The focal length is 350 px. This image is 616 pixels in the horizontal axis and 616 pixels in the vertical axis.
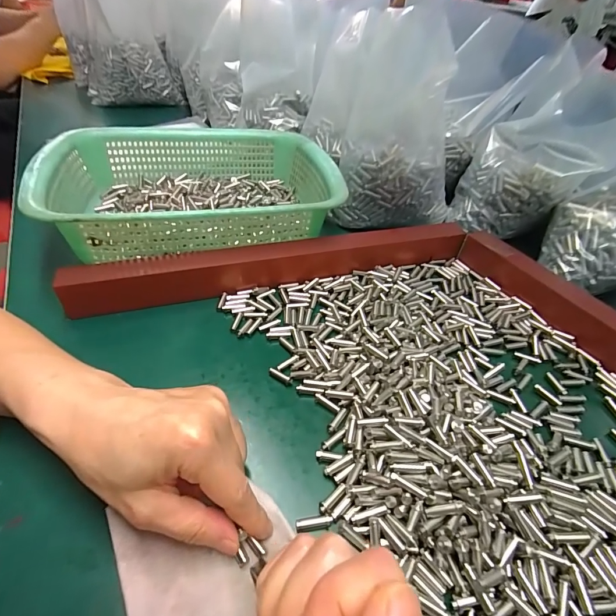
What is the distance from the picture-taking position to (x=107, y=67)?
2.252 feet

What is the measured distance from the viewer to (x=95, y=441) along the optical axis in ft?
0.57

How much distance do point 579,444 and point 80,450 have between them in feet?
1.02

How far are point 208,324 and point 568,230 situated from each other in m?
0.37

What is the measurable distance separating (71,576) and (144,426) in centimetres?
9.3

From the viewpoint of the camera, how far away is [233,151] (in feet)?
1.57

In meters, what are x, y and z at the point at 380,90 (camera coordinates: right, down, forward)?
(0.085, -0.256, 0.416)

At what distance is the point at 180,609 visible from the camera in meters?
0.17

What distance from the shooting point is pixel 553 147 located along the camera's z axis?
14.31 inches

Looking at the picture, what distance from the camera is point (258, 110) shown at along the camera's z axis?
1.699ft

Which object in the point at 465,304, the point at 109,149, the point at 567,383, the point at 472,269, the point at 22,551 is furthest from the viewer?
the point at 109,149

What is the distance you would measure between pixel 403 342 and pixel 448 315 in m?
0.07

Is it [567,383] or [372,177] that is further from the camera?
[372,177]

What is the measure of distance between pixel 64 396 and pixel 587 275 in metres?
0.44

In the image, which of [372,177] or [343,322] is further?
[372,177]

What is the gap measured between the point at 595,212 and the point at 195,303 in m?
0.40

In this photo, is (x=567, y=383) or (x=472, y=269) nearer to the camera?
(x=567, y=383)

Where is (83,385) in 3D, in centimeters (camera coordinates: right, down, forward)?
(-12.6, 4.3, 19.8)

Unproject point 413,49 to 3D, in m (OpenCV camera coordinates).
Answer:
(0.108, -0.264, 0.362)

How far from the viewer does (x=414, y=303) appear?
346 mm

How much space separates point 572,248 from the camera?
35.0 centimetres

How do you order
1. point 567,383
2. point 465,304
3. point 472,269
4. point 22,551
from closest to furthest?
point 22,551, point 567,383, point 465,304, point 472,269

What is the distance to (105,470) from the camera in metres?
0.17
